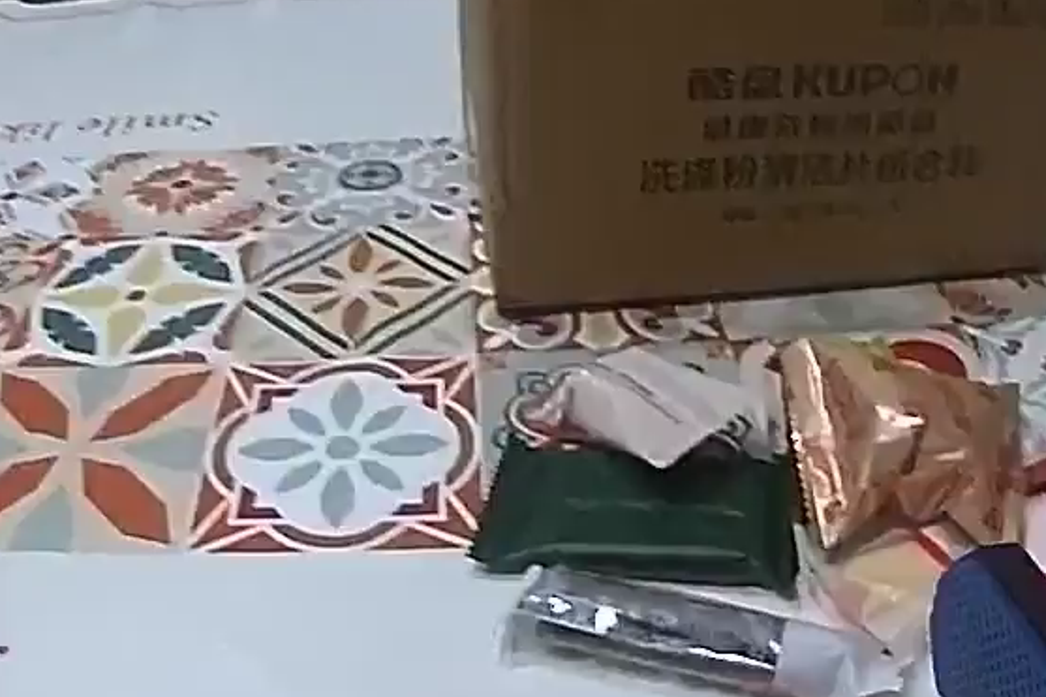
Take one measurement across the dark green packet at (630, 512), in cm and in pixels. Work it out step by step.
True size ~ 9.0 cm
Endpoints: (487, 500), (792, 526)
Size in pixels = sqrt((792 - 487)**2 + (526 - 500)**2) = 306 px
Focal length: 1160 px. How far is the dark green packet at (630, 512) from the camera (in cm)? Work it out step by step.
Distance = focal length * true size / size in pixels = 1160 * 9.0 / 306 = 34.1 cm
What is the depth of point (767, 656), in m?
0.268
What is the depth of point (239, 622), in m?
0.305
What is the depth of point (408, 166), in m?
0.560
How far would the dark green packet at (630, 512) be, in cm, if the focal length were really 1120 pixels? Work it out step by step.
Distance = focal length * true size / size in pixels = 1120 * 9.0 / 306 = 32.9 cm
